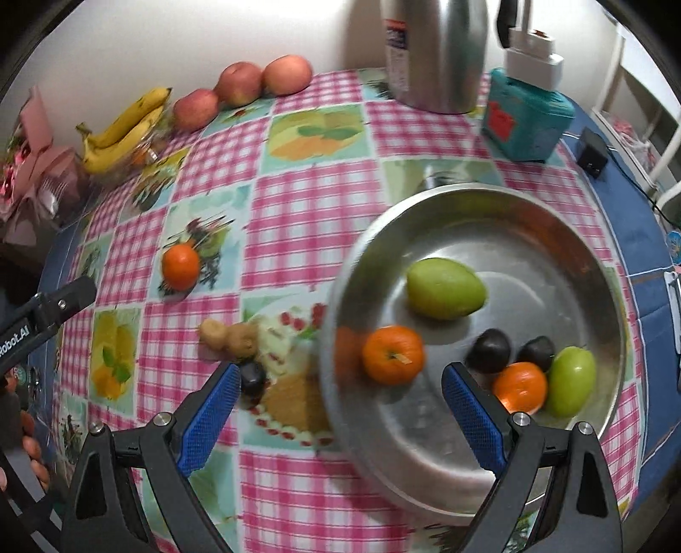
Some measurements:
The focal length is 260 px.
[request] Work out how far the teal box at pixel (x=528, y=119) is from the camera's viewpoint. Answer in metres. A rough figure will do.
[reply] The camera is 0.15 m from the teal box at pixel (x=528, y=119).
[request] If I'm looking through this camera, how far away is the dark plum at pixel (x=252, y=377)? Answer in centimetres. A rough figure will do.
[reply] Somewhere near 16 cm.
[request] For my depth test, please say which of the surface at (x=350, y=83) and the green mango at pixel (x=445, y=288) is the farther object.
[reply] The surface at (x=350, y=83) is more distant.
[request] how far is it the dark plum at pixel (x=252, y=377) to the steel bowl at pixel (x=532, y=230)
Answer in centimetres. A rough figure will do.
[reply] That's roughly 24 cm.
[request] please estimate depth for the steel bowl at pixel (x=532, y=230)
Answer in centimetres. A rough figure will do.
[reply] The steel bowl at pixel (x=532, y=230) sits about 16 cm away.
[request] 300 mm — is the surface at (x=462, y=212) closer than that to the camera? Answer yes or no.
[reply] Yes
